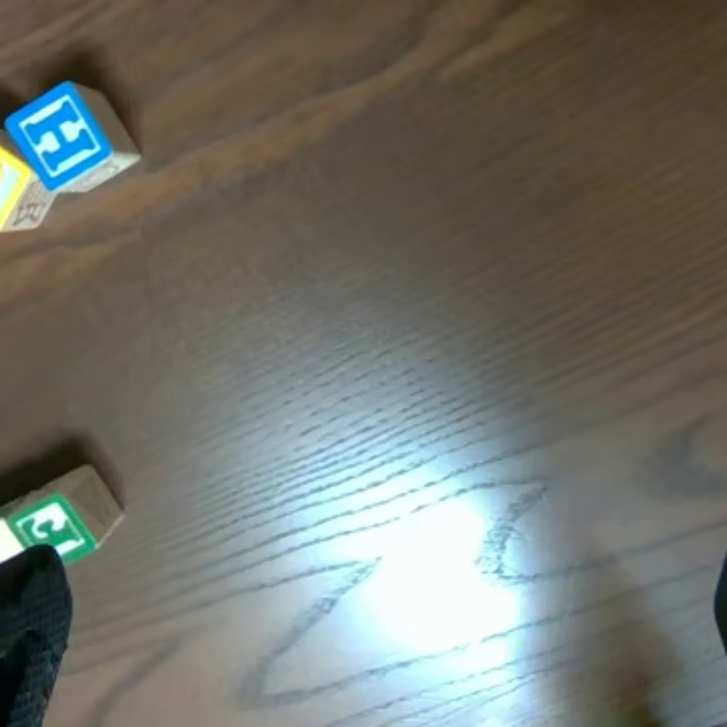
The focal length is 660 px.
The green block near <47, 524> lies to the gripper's left.
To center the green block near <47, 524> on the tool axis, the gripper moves 14.2 centimeters left and 10.7 centimeters down.
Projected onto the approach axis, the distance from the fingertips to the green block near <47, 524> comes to 15.0 centimeters.
